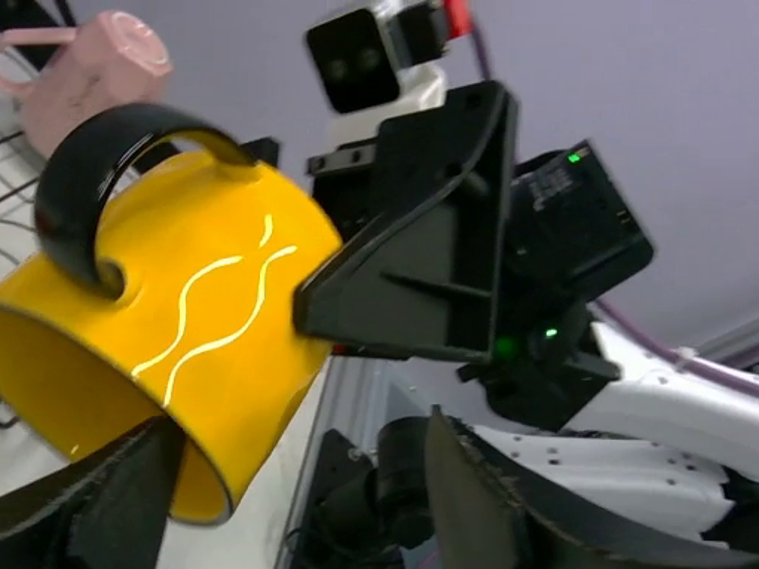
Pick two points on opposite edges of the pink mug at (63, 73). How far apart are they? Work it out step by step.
Real size ≈ 11.6 cm
Endpoints: (17, 98), (150, 29)
Size in pixels = √((150 − 17)² + (98 − 29)²) = 150 px
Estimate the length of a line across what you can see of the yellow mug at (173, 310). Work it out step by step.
Real size ≈ 7.8 cm
Endpoints: (38, 232), (306, 388)
Size in pixels = √((306 − 38)² + (388 − 232)²) = 310 px
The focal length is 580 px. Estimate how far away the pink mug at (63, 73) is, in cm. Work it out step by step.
Depth = focal length × real size ÷ size in pixels = 580 × 11.6 ÷ 150 = 44.9 cm
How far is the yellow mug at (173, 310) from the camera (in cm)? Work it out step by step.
Depth = focal length × real size ÷ size in pixels = 580 × 7.8 ÷ 310 = 14.6 cm
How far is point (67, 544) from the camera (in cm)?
8.7
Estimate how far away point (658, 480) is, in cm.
41.7
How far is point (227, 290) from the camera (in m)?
0.147
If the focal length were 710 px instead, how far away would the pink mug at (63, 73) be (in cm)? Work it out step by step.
Depth = focal length × real size ÷ size in pixels = 710 × 11.6 ÷ 150 = 54.9 cm
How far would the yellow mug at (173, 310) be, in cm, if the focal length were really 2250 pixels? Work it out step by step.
Depth = focal length × real size ÷ size in pixels = 2250 × 7.8 ÷ 310 = 56.6 cm
